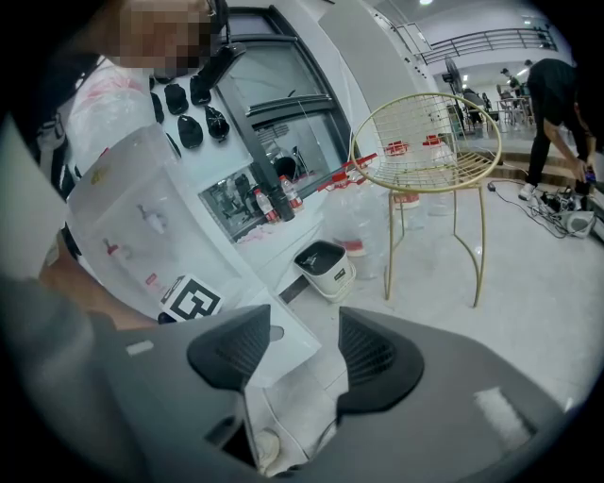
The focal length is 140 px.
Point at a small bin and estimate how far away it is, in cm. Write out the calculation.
Pixel: (323, 265)
Endpoints: (309, 244), (347, 292)
Apparent size = sqrt((347 - 309)^2 + (292 - 244)^2) = 61 px
Actual size ≈ 31.8 cm
Depth = focal length * actual size / apparent size = 140 * 31.8 / 61 = 73.0 cm
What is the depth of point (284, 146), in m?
1.017
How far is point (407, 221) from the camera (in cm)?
77.8
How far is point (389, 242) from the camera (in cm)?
65.1
